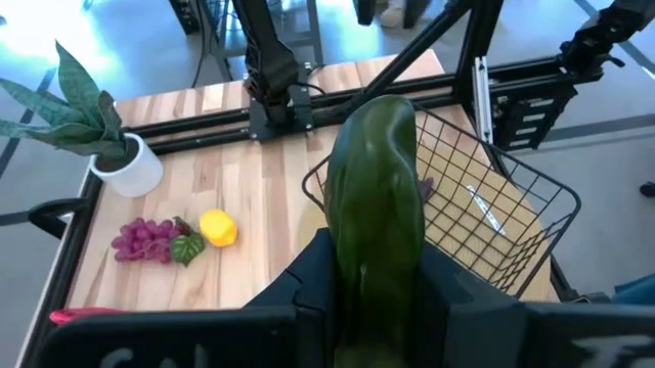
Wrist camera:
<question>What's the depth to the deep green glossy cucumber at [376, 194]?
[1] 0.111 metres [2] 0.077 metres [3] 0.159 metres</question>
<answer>2</answer>
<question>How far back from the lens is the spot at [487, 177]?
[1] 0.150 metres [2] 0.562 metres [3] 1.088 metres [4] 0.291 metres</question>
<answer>2</answer>
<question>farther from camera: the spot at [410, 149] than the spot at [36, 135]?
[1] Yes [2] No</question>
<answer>2</answer>
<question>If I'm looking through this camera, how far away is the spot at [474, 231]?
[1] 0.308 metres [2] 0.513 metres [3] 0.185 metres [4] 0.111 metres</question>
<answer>2</answer>
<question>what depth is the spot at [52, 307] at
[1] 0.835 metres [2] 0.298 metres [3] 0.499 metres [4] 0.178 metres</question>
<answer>3</answer>
